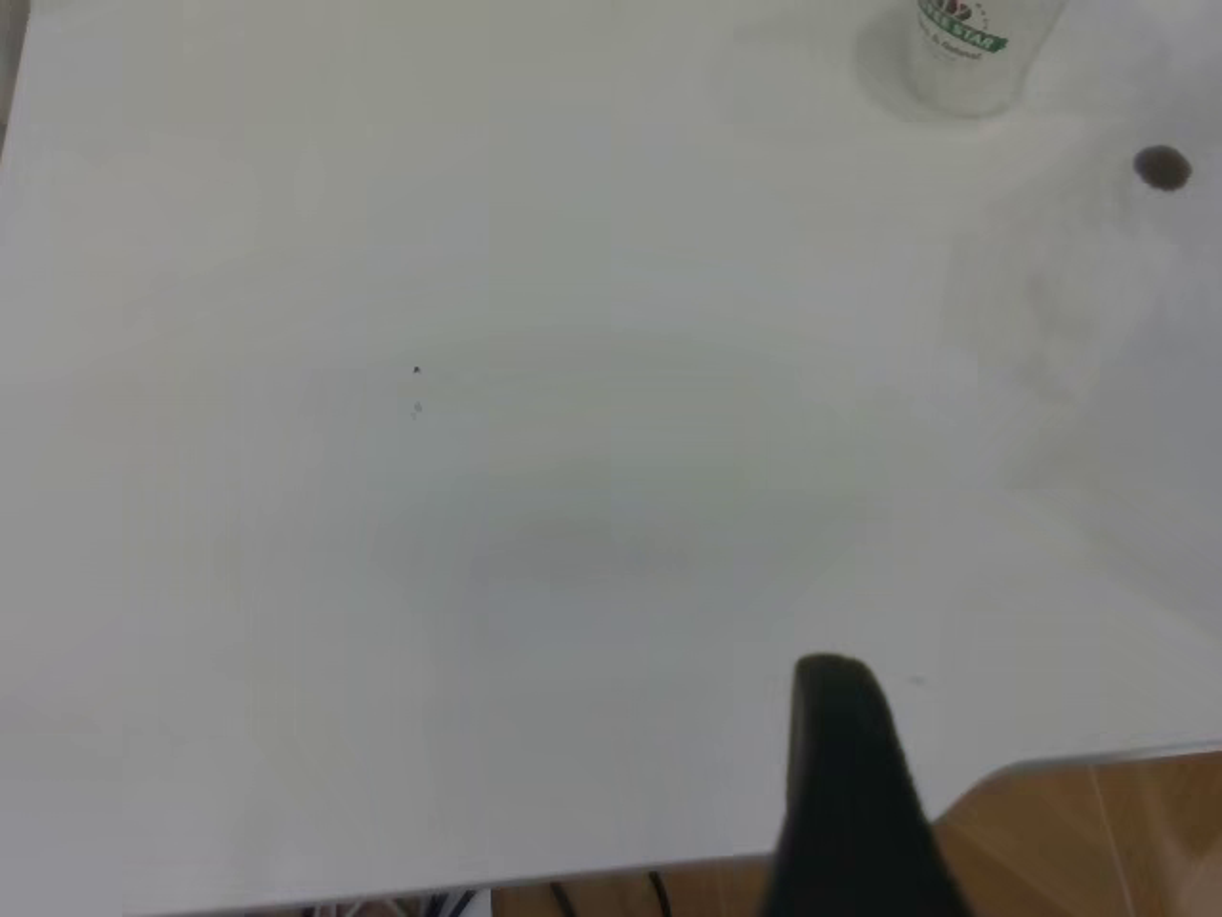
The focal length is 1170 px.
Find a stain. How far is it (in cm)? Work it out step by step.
Location: (1165, 167)
Edge pixels: (1145, 149), (1181, 186)
Size in the image = sqrt((1181 - 1145)**2 + (186 - 149)**2) = 52 px
Actual size ~ 2.5 cm
Depth = focal length * actual size / size in the image = 1170 * 2.5 / 52 = 56.2 cm
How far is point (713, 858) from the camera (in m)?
0.449
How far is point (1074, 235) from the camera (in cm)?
56.2
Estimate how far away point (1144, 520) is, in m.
0.499
